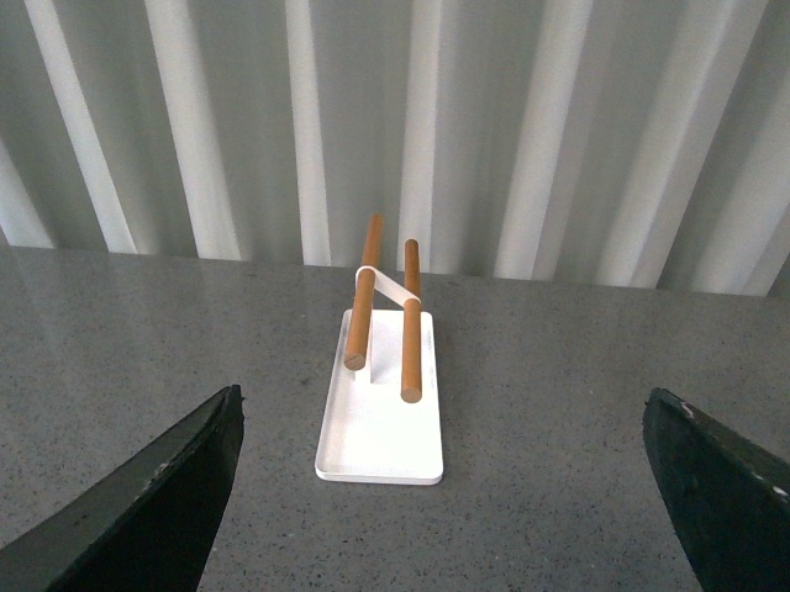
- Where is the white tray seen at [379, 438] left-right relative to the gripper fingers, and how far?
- From here, 0.022 m to the left.
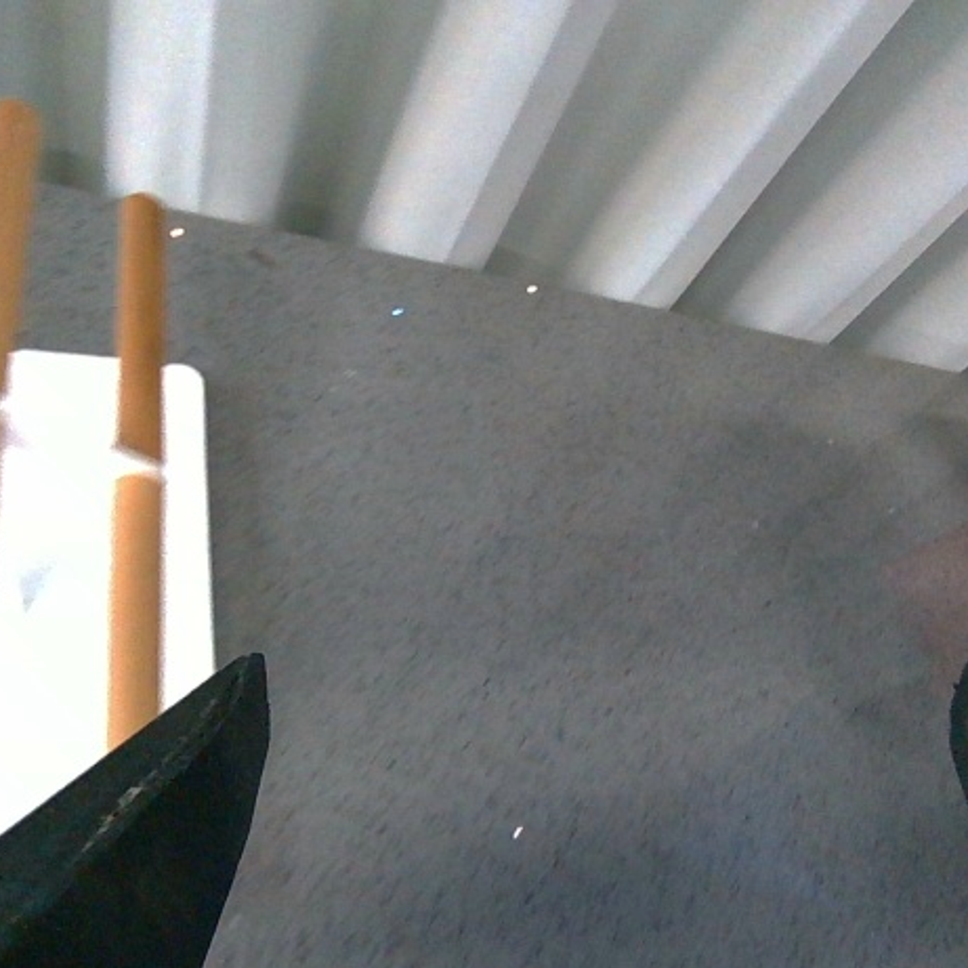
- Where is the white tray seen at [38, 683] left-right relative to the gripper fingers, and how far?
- From here, 0.190 m to the left.
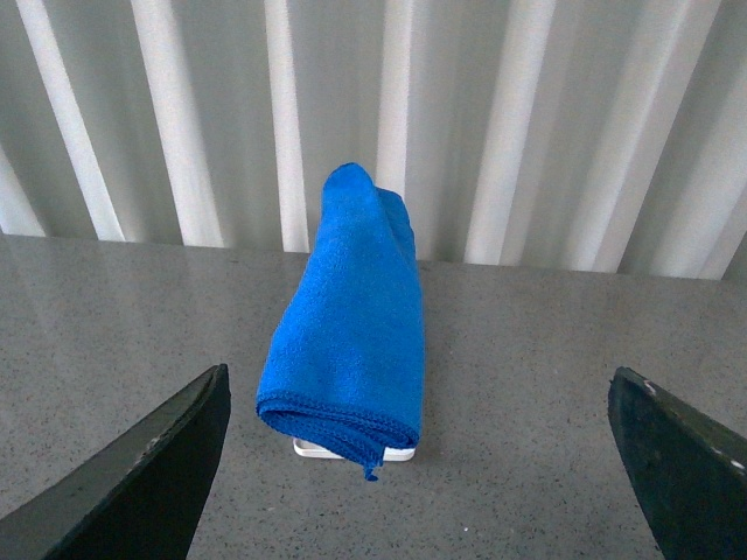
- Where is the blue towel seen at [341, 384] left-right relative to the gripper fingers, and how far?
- From here, 0.028 m to the left.
